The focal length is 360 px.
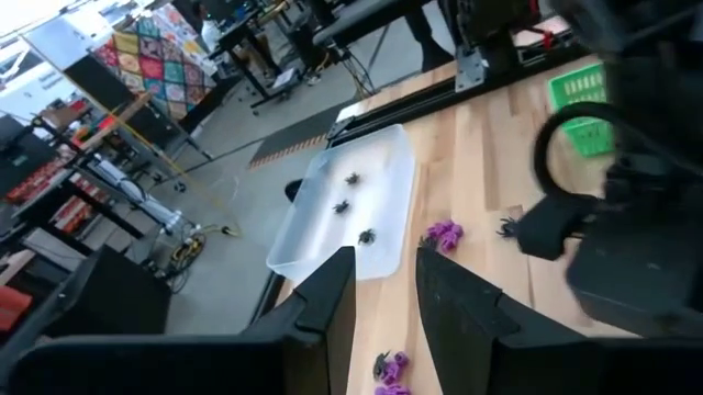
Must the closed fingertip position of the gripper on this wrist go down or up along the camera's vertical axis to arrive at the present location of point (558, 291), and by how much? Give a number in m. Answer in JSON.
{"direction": "down", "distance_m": 0.065}

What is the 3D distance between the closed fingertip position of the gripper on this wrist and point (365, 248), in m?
0.39

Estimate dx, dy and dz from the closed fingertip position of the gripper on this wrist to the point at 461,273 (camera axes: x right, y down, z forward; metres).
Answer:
(0.016, -0.001, -0.024)

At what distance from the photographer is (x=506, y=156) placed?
0.48m

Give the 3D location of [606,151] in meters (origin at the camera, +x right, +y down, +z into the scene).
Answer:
(0.287, -0.056, 0.401)

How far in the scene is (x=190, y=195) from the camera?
3840 mm

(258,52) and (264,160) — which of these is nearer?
(264,160)

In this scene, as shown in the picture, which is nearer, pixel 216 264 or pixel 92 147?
pixel 216 264

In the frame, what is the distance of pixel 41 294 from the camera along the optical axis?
97.18 inches

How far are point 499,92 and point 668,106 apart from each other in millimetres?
490

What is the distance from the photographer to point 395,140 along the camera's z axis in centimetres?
61.3

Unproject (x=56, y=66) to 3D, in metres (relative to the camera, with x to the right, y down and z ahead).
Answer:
(-3.433, -1.549, 4.054)

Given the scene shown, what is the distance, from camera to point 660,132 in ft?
0.50

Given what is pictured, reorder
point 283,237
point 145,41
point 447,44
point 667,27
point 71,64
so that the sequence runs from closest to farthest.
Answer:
point 667,27 < point 283,237 < point 447,44 < point 71,64 < point 145,41

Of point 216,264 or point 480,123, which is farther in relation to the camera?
point 216,264

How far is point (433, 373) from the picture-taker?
0.34 metres

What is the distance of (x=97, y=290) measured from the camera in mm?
1994

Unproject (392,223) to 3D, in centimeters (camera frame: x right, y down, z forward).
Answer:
(5.5, 3.2, 51.2)

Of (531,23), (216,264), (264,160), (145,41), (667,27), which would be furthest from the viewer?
(145,41)

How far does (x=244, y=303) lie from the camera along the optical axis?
205.2 cm

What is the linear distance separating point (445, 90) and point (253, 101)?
470.1 cm

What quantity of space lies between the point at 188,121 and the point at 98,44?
138.3 cm

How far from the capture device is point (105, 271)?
2130mm

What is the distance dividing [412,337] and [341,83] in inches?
140.43

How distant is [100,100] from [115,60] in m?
1.24

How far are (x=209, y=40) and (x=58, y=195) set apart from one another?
241.1cm

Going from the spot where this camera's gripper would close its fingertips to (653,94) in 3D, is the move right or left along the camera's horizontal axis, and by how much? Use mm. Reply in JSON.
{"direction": "right", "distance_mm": 117}
